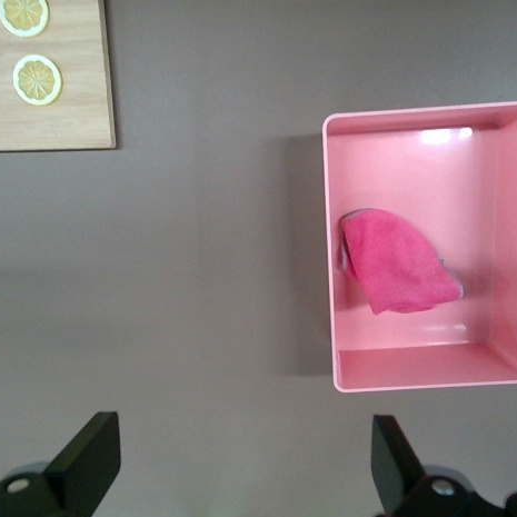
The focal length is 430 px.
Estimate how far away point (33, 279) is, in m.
0.601
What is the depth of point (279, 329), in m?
0.610
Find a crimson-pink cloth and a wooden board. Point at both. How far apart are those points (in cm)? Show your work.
Crimson-pink cloth: at (403, 277), depth: about 52.3 cm
Wooden board: at (0, 122), depth: about 54.1 cm
Offset in the image plane: about 54.1 cm
Depth offset = 54.1 - 52.3 = 1.8 cm
Straight-line distance = sqrt(offset in the image plane^2 + depth offset^2) = sqrt(54.1^2 + 1.8^2) = 54.1 cm
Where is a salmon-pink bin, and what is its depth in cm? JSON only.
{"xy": [461, 171], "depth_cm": 55.5}
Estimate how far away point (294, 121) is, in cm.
54.8
